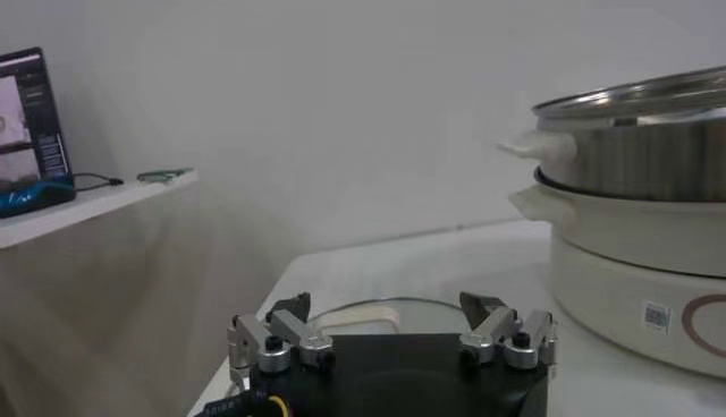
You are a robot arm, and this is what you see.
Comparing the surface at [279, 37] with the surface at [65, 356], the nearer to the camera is the surface at [279, 37].
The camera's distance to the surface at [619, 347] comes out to 33.6 cm.
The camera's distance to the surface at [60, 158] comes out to 65.3 cm.
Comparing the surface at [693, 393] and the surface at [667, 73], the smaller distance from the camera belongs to the surface at [693, 393].
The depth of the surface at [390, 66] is 65.0 cm.
